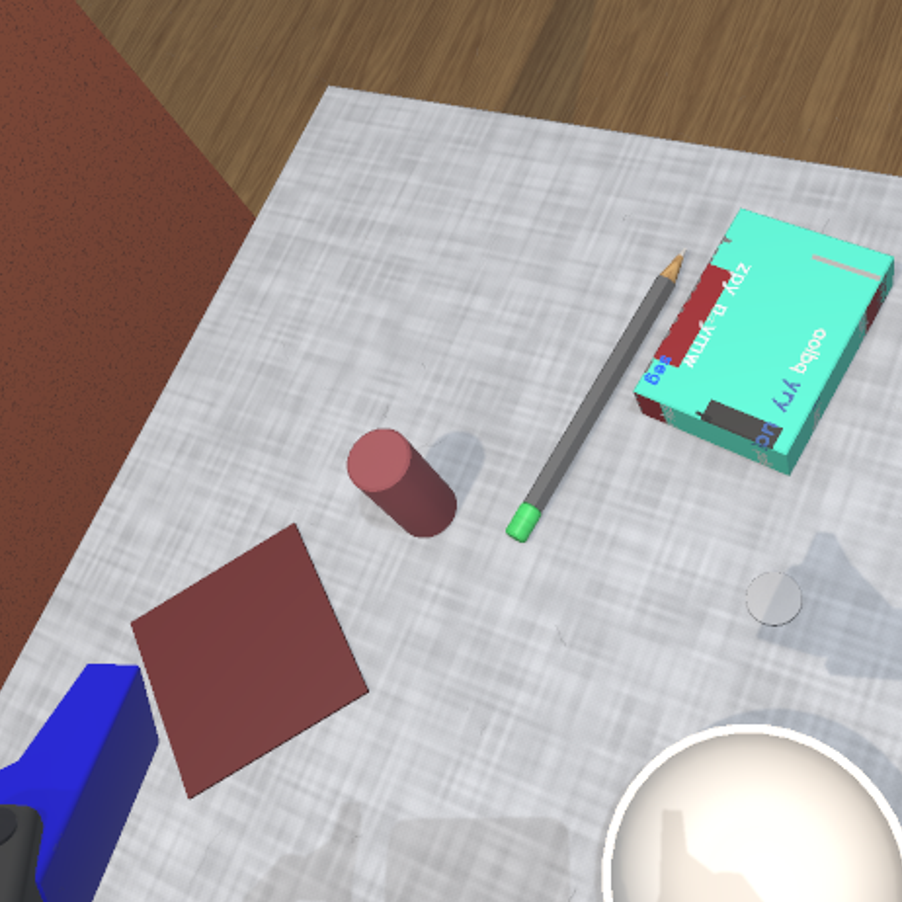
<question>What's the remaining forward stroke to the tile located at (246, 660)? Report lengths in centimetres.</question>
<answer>approx. 24.3 cm</answer>
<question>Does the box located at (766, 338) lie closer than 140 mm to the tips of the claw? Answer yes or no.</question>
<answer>no</answer>
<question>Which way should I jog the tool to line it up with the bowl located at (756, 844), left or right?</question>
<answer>right</answer>
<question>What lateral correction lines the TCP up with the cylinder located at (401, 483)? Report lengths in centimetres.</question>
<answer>5.9 cm left</answer>
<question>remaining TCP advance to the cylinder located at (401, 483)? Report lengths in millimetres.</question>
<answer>approx. 250 mm</answer>
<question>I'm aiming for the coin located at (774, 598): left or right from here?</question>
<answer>right</answer>
